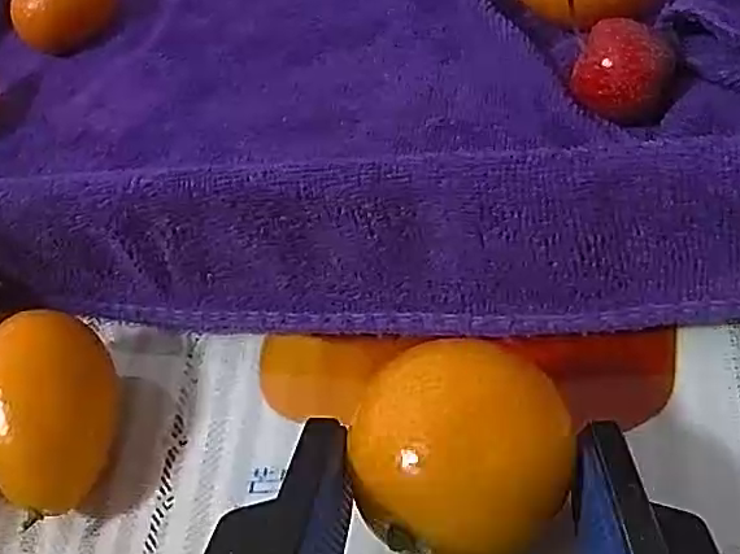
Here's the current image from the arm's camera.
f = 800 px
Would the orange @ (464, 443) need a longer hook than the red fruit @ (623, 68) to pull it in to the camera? no
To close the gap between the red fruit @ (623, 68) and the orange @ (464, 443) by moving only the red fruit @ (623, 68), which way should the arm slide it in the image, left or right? left
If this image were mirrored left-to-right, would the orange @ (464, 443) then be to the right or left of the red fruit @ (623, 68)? right
